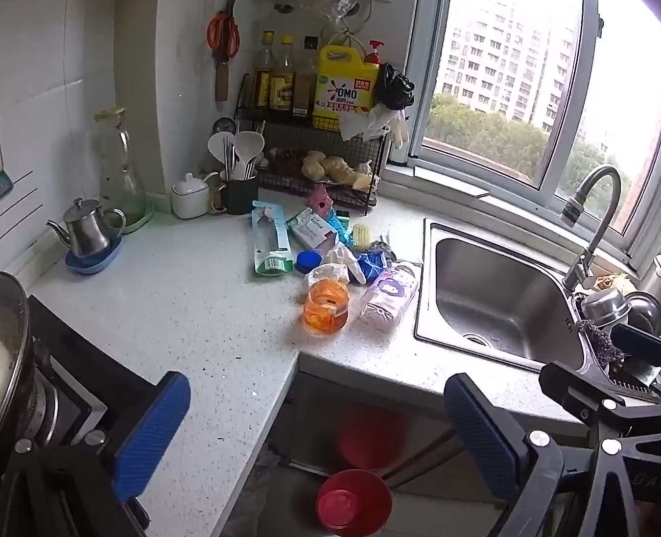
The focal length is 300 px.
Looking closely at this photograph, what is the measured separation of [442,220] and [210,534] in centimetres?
83.2

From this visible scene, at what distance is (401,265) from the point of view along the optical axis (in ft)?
1.68

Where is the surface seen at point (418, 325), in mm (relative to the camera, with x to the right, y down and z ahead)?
(141, 89, 461)

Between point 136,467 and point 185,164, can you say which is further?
point 185,164

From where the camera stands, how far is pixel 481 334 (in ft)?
2.40

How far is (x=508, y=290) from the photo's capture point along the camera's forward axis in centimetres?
76.1

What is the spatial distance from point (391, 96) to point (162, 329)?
644 millimetres

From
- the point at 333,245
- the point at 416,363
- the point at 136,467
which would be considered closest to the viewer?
the point at 136,467

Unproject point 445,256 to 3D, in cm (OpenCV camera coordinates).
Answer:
(30.3, -3.3, 75.3)

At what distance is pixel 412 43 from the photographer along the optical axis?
617mm

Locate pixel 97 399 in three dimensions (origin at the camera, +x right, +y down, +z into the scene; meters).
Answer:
(-0.294, 0.162, 0.270)

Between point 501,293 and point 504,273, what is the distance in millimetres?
67

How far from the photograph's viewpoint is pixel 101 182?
0.47 m

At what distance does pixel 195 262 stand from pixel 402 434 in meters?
0.52

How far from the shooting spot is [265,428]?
317mm

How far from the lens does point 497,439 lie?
0.228ft

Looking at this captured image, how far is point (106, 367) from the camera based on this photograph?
31.0cm

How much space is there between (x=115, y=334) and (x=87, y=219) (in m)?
0.23

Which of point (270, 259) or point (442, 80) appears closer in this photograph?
point (270, 259)

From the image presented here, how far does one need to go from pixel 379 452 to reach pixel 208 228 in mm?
635

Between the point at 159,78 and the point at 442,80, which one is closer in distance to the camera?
the point at 159,78

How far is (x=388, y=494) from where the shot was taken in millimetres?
697

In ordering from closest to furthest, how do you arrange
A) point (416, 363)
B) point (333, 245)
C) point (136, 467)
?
1. point (136, 467)
2. point (416, 363)
3. point (333, 245)
